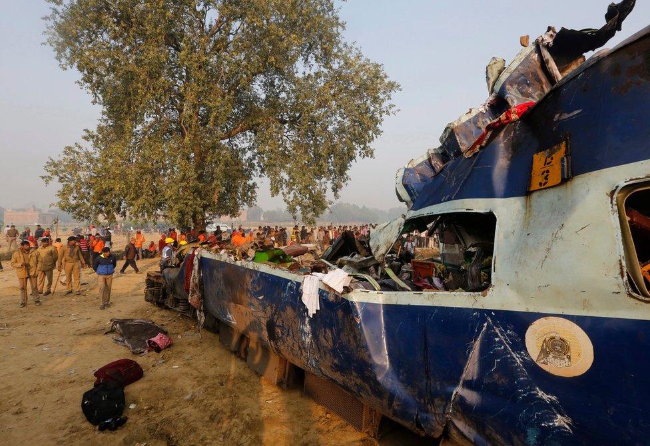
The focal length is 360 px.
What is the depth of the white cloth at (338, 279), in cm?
309.8
